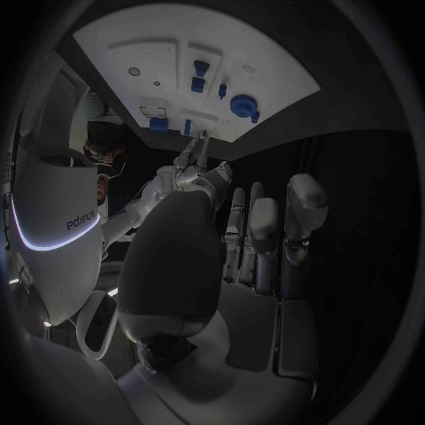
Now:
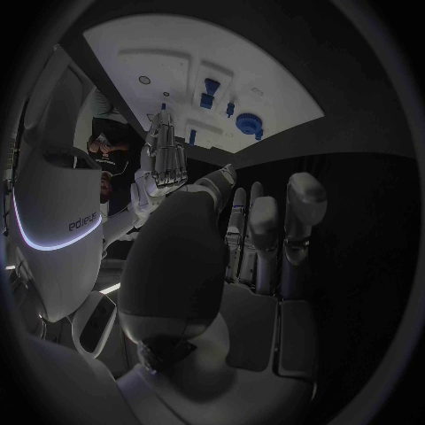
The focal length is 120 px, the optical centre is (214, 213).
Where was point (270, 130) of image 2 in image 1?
[266, 111]
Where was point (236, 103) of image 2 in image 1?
[229, 84]
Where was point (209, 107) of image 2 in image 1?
[200, 91]
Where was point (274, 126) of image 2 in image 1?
[270, 105]
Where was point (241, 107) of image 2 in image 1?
[234, 88]
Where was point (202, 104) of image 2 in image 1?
[193, 89]
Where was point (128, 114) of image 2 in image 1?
[122, 110]
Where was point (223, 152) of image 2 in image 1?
[220, 142]
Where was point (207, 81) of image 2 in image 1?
[196, 63]
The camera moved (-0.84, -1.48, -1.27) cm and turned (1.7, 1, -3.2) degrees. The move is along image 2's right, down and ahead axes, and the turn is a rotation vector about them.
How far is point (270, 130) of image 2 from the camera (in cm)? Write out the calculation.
In image 1: (266, 111)
Lens distortion: too large to triangulate
Estimated depth ≈ 25.1 cm
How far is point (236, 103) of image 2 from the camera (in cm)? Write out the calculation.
In image 1: (229, 84)
Lens distortion: too large to triangulate
Estimated depth ≈ 19.5 cm
